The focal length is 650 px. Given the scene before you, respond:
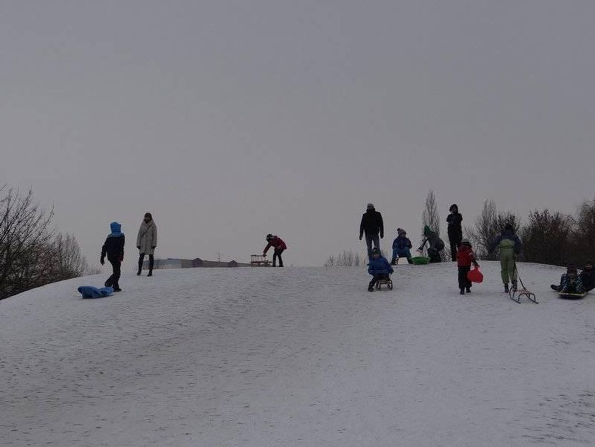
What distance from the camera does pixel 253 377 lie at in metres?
11.3

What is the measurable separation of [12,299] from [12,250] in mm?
16469

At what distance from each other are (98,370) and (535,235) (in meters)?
48.8

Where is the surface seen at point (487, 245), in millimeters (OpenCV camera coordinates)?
(19362, 2284, 66062)

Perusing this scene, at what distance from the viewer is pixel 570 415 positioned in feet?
29.9

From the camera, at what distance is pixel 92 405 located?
10.3m

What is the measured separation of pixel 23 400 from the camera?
35.4 ft

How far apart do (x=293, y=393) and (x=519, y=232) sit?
63121 mm

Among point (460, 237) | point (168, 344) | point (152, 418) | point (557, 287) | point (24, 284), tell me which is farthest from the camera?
point (24, 284)

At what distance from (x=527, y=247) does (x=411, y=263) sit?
31519 mm

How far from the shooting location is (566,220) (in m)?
70.5

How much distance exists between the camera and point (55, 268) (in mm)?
47344

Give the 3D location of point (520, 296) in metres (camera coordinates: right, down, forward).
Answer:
(6.17, 2.02, 17.94)

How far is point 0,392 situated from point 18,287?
24.9m

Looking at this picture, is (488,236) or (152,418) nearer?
(152,418)

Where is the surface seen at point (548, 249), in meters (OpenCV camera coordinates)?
(20.64, 2.14, 53.31)

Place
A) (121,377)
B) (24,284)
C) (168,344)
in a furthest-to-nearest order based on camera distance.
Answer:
(24,284) → (168,344) → (121,377)

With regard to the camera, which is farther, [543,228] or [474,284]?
[543,228]

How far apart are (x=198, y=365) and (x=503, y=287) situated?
11.1m

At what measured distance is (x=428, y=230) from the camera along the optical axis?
84.7 ft

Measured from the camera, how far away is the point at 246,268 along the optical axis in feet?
81.8

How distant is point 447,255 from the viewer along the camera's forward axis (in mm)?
76938

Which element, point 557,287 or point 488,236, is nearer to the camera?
point 557,287
